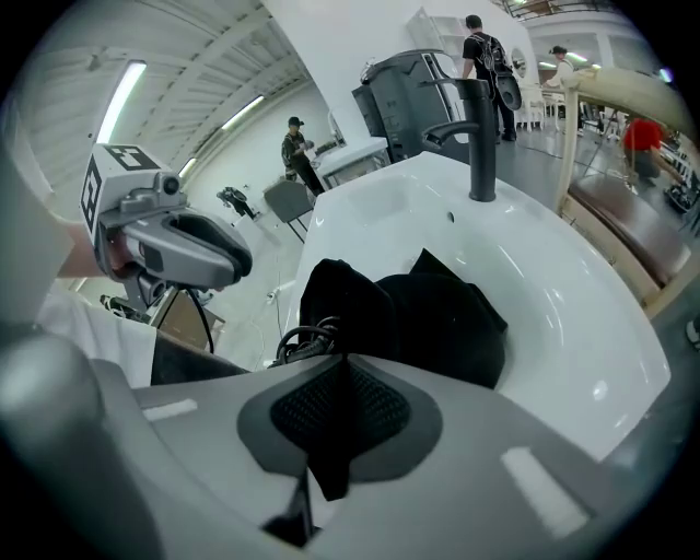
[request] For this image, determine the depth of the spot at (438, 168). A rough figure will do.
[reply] 34 cm
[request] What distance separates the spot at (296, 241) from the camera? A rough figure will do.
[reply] 242 cm
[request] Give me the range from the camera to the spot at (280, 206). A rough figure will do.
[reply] 164 cm
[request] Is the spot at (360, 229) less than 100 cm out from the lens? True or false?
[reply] true
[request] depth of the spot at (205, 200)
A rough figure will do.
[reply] 413 cm
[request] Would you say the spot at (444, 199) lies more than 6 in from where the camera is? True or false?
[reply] true
